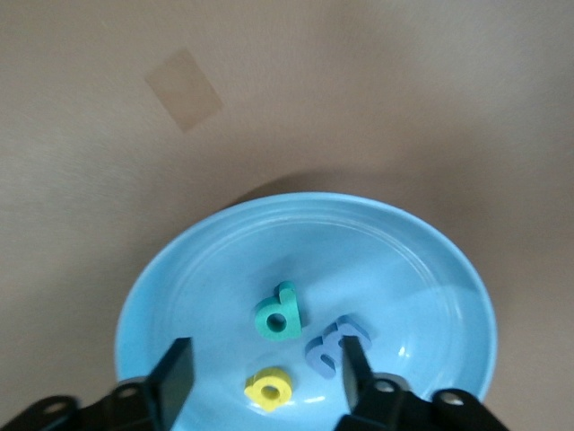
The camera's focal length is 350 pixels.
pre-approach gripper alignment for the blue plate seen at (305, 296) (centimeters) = right 1.9 and up 1.8
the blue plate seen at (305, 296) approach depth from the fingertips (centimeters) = 2.5
